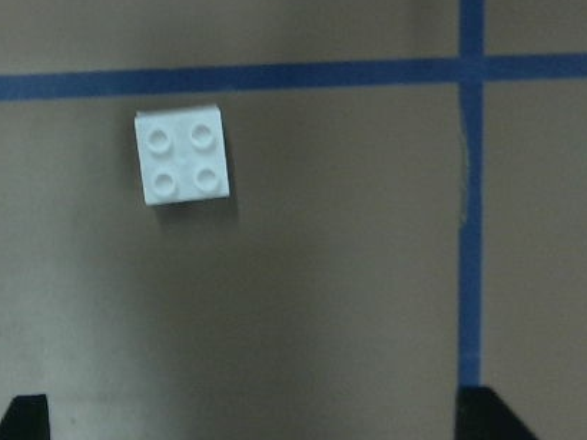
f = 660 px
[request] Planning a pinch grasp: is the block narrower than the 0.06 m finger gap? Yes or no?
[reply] Yes
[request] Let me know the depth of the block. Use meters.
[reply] Approx. 0.243 m
